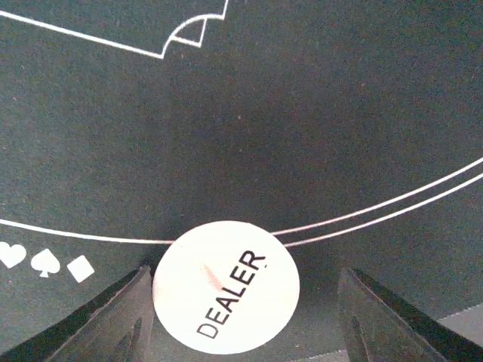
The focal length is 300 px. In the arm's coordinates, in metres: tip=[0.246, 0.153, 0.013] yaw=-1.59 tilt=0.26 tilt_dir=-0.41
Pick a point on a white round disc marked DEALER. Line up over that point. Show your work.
White round disc marked DEALER: at (225, 286)
Going straight down, the gripper lands at: (246, 283)
Offset right in the picture ~ -0.007 m
Offset up in the picture ~ -0.001 m
Picture right, in the arm's axes = (cos(yaw), sin(yaw)) = (cos(-1.59), sin(-1.59)) = (-0.019, -1.000)
Picture up, in the arm's axes = (-sin(yaw), cos(yaw)) = (1.000, -0.019)
Move = offset right * picture right + offset up * picture up = -0.007 * (-0.019, -1.000) + (-0.001) * (1.000, -0.019) = (-0.001, 0.007) m
Goal = tip + move = (0.246, 0.153) + (-0.001, 0.007) = (0.245, 0.160) m
Length of the move = sqrt((-0.001)**2 + 0.007**2) = 0.007 m
Lined up before moving (within 0.02 m)? 0.007 < 0.02, so yes
